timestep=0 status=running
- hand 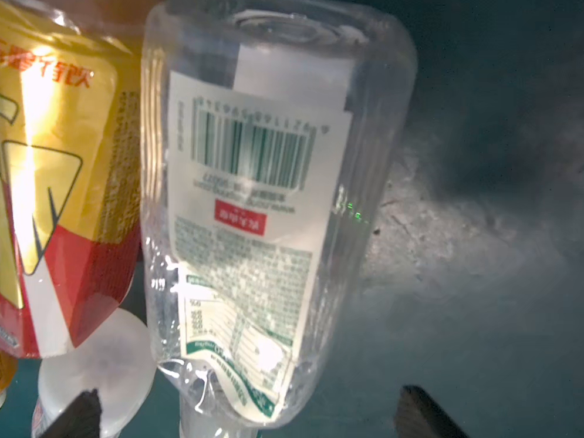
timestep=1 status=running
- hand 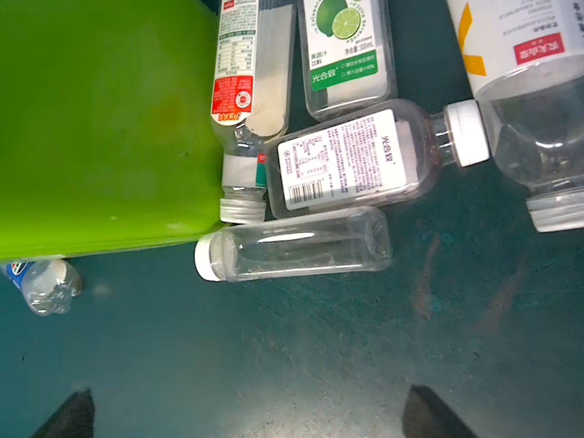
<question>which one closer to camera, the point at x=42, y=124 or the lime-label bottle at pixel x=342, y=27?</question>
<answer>the point at x=42, y=124</answer>
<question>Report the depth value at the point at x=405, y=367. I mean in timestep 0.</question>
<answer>6.8 in</answer>
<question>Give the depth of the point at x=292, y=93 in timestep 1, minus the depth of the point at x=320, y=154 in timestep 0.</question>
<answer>11.3 in</answer>
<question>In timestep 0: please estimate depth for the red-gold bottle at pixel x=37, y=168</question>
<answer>4.2 in</answer>
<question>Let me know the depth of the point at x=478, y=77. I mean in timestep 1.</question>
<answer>9.9 in</answer>
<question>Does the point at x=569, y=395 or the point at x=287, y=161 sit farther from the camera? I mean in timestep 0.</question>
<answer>the point at x=569, y=395</answer>
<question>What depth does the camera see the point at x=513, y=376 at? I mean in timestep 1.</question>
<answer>11.5 in</answer>
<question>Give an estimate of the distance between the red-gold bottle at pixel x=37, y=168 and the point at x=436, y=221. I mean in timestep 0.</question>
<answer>4.9 in</answer>
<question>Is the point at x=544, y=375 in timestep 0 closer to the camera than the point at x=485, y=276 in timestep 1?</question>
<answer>yes</answer>
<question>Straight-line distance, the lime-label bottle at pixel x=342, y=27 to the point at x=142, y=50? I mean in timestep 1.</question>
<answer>6.0 in</answer>
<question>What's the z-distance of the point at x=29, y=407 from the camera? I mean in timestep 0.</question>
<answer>14.2 in</answer>
